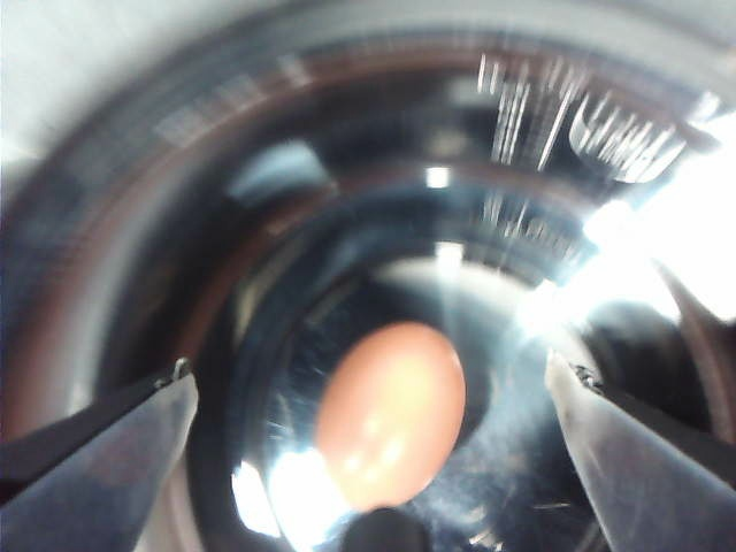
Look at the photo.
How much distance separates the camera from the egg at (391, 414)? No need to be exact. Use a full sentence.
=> The egg at (391, 414) sits 6 in from the camera.
